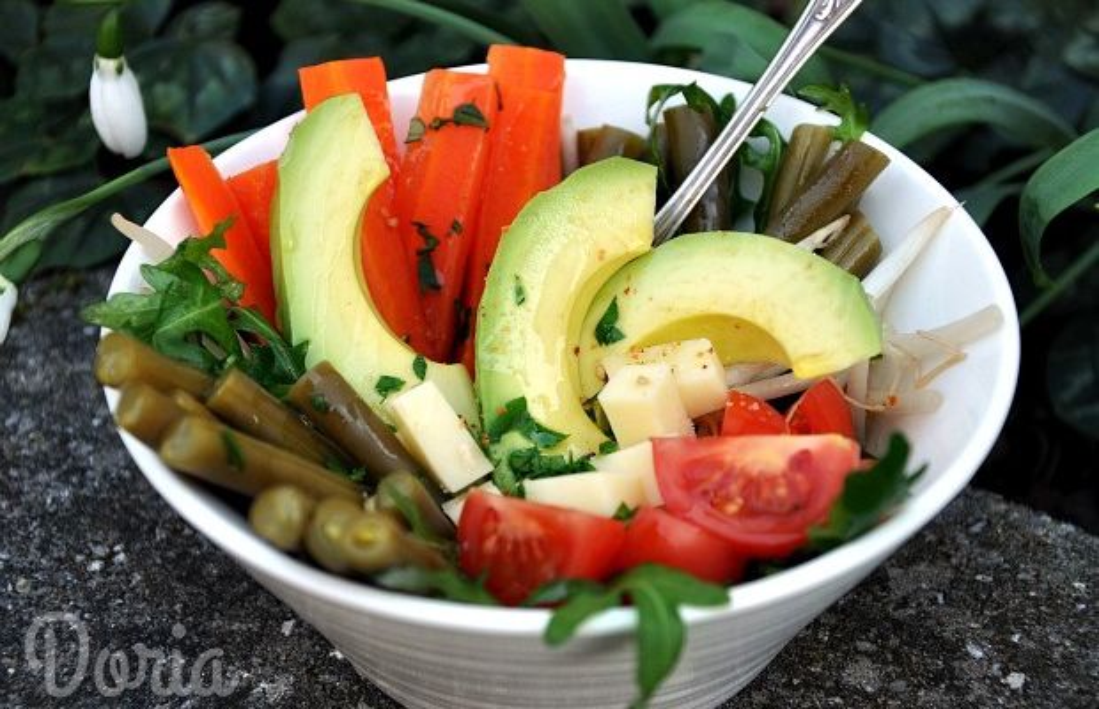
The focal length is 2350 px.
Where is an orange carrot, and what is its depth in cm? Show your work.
Pixel: (514, 151)
Opposite edges: (472, 371), (539, 52)
Span in pixels = sqrt((539 - 472)^2 + (371 - 52)^2) = 326 px
Real span: about 7.7 cm
Distance = focal length * real span / span in pixels = 2350 * 7.7 / 326 = 55.5 cm
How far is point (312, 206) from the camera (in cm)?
51.1
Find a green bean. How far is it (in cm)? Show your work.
Pixel: (245, 461)
Opposite edges: (162, 440), (360, 493)
Span in pixels = sqrt((360 - 162)^2 + (493 - 440)^2) = 205 px
Real span: about 4.0 cm
Distance = focal length * real span / span in pixels = 2350 * 4.0 / 205 = 45.9 cm
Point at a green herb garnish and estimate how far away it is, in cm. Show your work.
Pixel: (202, 318)
Opposite edges: (117, 293), (303, 367)
Span in pixels = sqrt((303 - 117)^2 + (367 - 293)^2) = 200 px
Real span: about 4.3 cm
Distance = focal length * real span / span in pixels = 2350 * 4.3 / 200 = 50.5 cm
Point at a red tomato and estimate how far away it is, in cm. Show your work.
Pixel: (754, 486)
Opposite edges: (658, 483), (842, 486)
Span in pixels = sqrt((842 - 658)^2 + (486 - 483)^2) = 184 px
Real span: about 3.6 cm
Distance = focal length * real span / span in pixels = 2350 * 3.6 / 184 = 46.0 cm
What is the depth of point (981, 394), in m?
0.486
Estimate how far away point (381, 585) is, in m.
0.446
